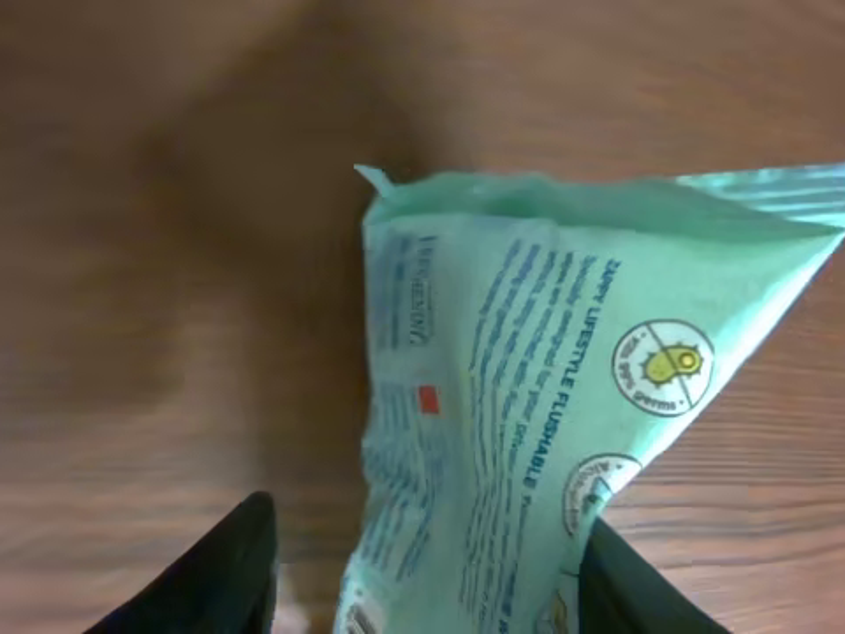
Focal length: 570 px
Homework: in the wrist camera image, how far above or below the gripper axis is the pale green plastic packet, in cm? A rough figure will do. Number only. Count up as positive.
4
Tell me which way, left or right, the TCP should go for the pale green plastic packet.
right
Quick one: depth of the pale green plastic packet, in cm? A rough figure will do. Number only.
7
